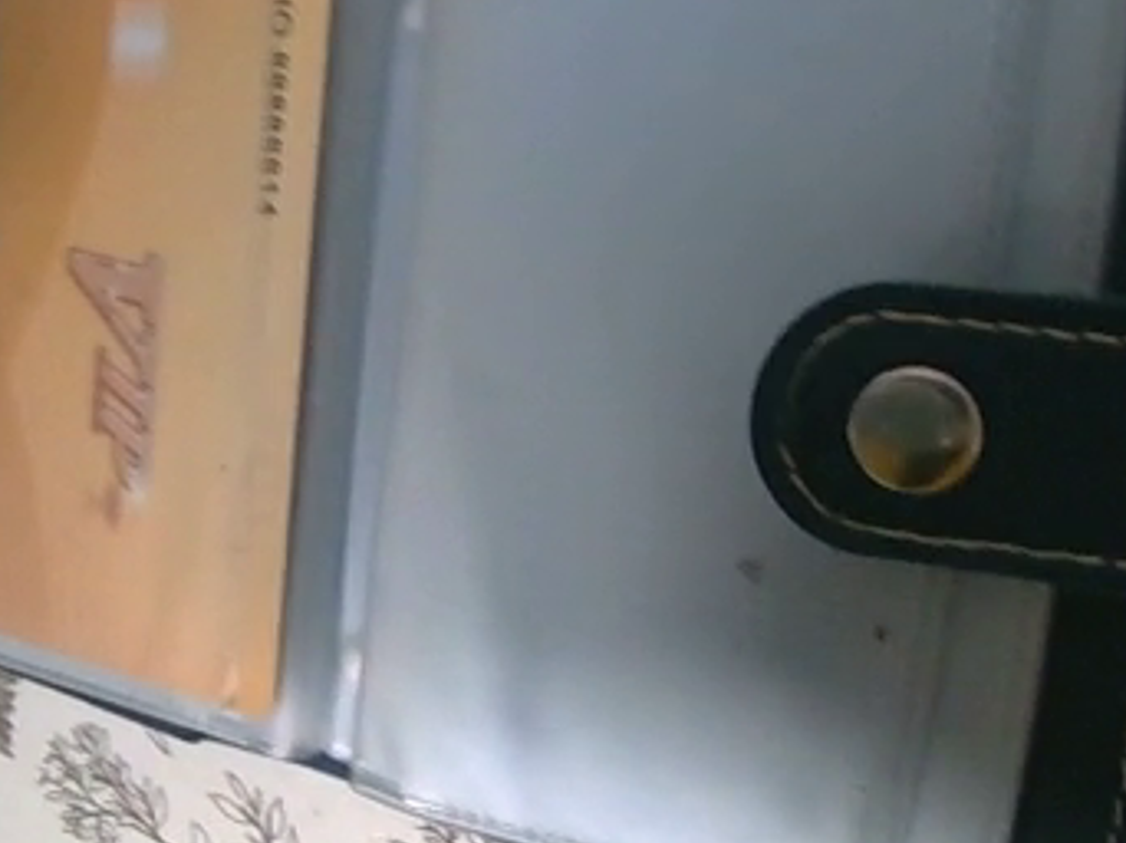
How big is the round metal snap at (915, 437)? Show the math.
True size ~ 1.0 cm
Edge pixels: (915, 367), (915, 495)
Size in pixels = 495 - 367 = 128 px
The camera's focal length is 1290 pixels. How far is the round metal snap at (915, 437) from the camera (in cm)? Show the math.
Distance from the camera = focal length * true size / size in pixels = 1290 * 1.0 / 128 = 10.1 cm
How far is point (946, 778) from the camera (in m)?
0.117
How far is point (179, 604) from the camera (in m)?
0.151
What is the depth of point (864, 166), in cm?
11.7
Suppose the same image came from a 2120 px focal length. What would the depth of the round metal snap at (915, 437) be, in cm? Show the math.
Distance from the camera = focal length * true size / size in pixels = 2120 * 1.0 / 128 = 16.6 cm
